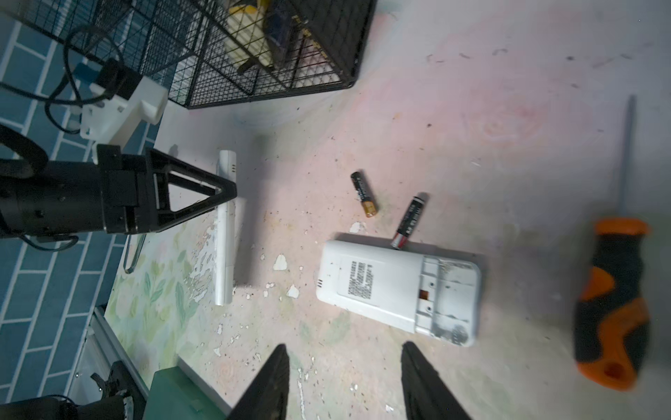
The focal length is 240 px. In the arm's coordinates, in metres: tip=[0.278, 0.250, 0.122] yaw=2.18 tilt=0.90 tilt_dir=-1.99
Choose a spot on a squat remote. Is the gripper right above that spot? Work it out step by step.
Squat remote: pixel (370, 279)
Where the gripper would land: (409, 326)
Error right in the picture ~ -0.028 m
Error up in the picture ~ 0.031 m
Picture right, in the arm's axes = (cos(yaw), sin(yaw)) = (cos(2.18), sin(2.18)) = (-0.572, 0.820)
Picture up, in the arm's axes = (-sin(yaw), cos(yaw)) = (-0.820, -0.572)
Move = error right * picture right + error up * picture up = -0.028 * (-0.572, 0.820) + 0.031 * (-0.820, -0.572) = (-0.009, -0.041) m
Target = tip + move = (0.278, 0.250) + (-0.009, -0.041) = (0.269, 0.209) m
Length of the move = sqrt((-0.009)**2 + (-0.041)**2) = 0.042 m
Lined up (within 0.02 m)? 0.042 >= 0.02, so no
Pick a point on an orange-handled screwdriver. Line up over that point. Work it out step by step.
Orange-handled screwdriver: pixel (613, 301)
Where the gripper would land: (409, 326)
Error right in the picture ~ 0.105 m
Error up in the picture ~ 0.018 m
Picture right, in the arm's axes = (cos(yaw), sin(yaw)) = (cos(2.18), sin(2.18)) = (-0.572, 0.820)
Picture up, in the arm's axes = (-sin(yaw), cos(yaw)) = (-0.820, -0.572)
Move = error right * picture right + error up * picture up = 0.105 * (-0.572, 0.820) + 0.018 * (-0.820, -0.572) = (-0.075, 0.076) m
Target = tip + move = (0.278, 0.250) + (-0.075, 0.076) = (0.203, 0.326) m
Length of the move = sqrt((-0.075)**2 + 0.076**2) = 0.107 m
Lined up before moving (within 0.02 m)? 0.107 >= 0.02, so no
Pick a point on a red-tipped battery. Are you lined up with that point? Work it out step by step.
Red-tipped battery: pixel (409, 220)
Where the gripper would land: (409, 326)
Error right in the picture ~ 0.004 m
Error up in the picture ~ 0.074 m
Picture right, in the arm's axes = (cos(yaw), sin(yaw)) = (cos(2.18), sin(2.18)) = (-0.572, 0.820)
Picture up, in the arm's axes = (-sin(yaw), cos(yaw)) = (-0.820, -0.572)
Move = error right * picture right + error up * picture up = 0.004 * (-0.572, 0.820) + 0.074 * (-0.820, -0.572) = (-0.063, -0.039) m
Target = tip + move = (0.278, 0.250) + (-0.063, -0.039) = (0.215, 0.211) m
Length of the move = sqrt((-0.063)**2 + (-0.039)**2) = 0.074 m
Lined up (within 0.02 m)? 0.074 >= 0.02, so no
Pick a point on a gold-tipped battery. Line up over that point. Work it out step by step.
Gold-tipped battery: pixel (363, 195)
Where the gripper would land: (409, 326)
Error right in the picture ~ -0.034 m
Error up in the picture ~ 0.101 m
Picture right, in the arm's axes = (cos(yaw), sin(yaw)) = (cos(2.18), sin(2.18)) = (-0.572, 0.820)
Picture up, in the arm's axes = (-sin(yaw), cos(yaw)) = (-0.820, -0.572)
Move = error right * picture right + error up * picture up = -0.034 * (-0.572, 0.820) + 0.101 * (-0.820, -0.572) = (-0.063, -0.086) m
Target = tip + move = (0.278, 0.250) + (-0.063, -0.086) = (0.215, 0.164) m
Length of the move = sqrt((-0.063)**2 + (-0.086)**2) = 0.107 m
Lined up before moving (within 0.02 m)? 0.107 >= 0.02, so no
